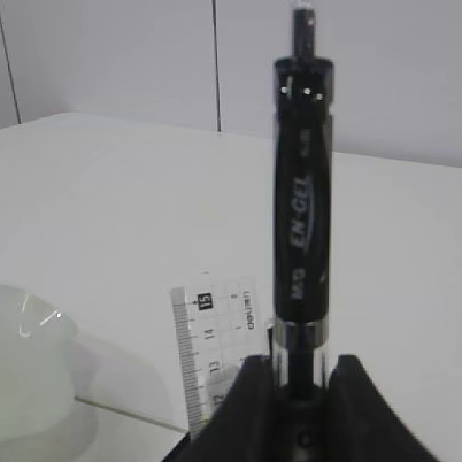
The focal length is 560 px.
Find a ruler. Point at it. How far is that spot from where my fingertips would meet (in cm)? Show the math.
Where the fingertips would meet: at (297, 372), depth ≈ 12.1 cm
Ruler: at (210, 346), depth ≈ 16.8 cm
Ahead = object depth - fingertip depth = 16.8 - 12.1 = 4.7 cm
Right of the fingertips ≈ -2.6 cm
Down from the fingertips ≈ 0.2 cm
Straight-line distance = √(ahead² + right² + down²) = √(4.7² + (-2.6)² + 0.2²) = 5.4 cm
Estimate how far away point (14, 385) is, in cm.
31.2
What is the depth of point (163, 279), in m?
0.468
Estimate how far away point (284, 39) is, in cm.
81.3
